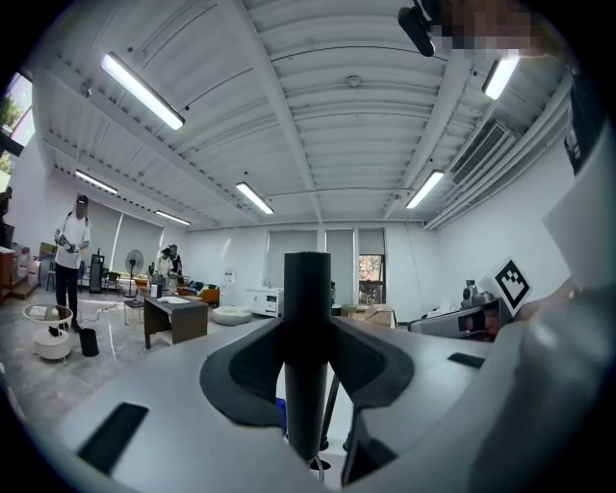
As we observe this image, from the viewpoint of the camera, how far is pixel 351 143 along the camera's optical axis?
5.380 feet

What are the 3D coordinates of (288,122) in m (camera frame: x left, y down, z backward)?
(0.182, -1.351, -1.263)

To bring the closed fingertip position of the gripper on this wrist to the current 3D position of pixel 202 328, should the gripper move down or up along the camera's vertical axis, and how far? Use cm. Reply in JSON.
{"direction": "down", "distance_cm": 86.3}

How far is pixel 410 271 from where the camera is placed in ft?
10.816

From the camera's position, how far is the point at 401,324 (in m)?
3.041

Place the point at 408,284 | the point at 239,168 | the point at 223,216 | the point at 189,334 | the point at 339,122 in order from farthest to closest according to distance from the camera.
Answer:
1. the point at 223,216
2. the point at 408,284
3. the point at 239,168
4. the point at 339,122
5. the point at 189,334

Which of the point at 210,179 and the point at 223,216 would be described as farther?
the point at 223,216

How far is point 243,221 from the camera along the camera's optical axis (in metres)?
4.358

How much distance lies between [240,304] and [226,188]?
3233mm

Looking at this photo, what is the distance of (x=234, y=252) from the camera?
4.333 m

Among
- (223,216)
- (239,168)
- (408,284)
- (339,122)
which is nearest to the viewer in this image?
(339,122)

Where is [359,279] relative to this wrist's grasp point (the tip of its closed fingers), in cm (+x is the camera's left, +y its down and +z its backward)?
(-147.3, 81.1, -364.9)

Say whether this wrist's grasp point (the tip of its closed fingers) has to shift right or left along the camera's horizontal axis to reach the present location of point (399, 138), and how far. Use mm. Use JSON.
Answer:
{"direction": "right", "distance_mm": 1211}

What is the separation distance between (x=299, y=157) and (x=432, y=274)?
4.174 meters

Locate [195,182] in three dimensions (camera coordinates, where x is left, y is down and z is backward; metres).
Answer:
(2.008, -1.210, -2.153)

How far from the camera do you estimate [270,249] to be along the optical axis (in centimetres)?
434.3

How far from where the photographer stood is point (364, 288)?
3707 mm

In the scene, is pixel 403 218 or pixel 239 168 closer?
pixel 239 168

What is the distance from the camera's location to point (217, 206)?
3.554 m

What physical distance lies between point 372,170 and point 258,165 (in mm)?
1894

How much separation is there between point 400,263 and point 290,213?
10.868ft

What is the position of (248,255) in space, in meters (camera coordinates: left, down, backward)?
(1.725, 0.230, -4.254)

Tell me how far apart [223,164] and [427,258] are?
5100 millimetres

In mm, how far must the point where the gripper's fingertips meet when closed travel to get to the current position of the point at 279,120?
1773

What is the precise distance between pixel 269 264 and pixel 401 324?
4.009 meters

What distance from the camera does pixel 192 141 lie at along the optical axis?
1.470 m

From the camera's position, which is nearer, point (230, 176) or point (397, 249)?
point (230, 176)
